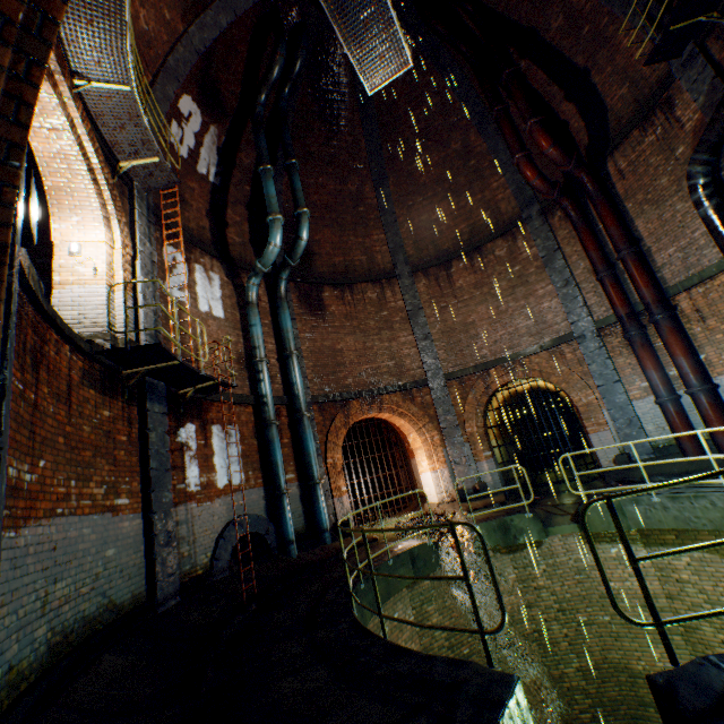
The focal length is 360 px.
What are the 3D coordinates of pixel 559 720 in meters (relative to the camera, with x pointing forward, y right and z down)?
(8.70, 4.74, 8.60)

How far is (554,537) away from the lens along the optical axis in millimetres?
9578

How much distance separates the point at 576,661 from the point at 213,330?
12845 millimetres

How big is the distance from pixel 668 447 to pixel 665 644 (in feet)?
33.3

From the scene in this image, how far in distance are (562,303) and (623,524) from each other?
7301 mm

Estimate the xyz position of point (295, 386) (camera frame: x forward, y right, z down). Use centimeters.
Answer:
(1202, -220, 81)

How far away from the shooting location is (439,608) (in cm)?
892

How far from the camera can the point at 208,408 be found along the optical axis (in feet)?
31.4

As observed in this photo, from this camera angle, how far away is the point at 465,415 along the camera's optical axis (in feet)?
45.2

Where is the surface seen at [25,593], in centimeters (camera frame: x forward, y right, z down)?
(360, -334, 230)

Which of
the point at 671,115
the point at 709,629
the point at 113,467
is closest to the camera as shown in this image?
the point at 113,467

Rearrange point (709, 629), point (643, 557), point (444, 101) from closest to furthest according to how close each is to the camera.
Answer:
point (643, 557)
point (709, 629)
point (444, 101)

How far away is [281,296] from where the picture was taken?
1302 cm

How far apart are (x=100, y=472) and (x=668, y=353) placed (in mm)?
13610

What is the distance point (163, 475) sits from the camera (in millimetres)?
7184

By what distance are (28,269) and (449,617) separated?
34.8 ft

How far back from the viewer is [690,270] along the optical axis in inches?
390

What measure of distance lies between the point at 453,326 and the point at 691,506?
30.1ft

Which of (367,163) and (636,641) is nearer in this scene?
(636,641)

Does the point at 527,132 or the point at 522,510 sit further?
the point at 527,132

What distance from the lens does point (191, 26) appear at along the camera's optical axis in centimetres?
1038

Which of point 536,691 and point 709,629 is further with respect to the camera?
point 536,691

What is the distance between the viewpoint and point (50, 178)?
700 cm
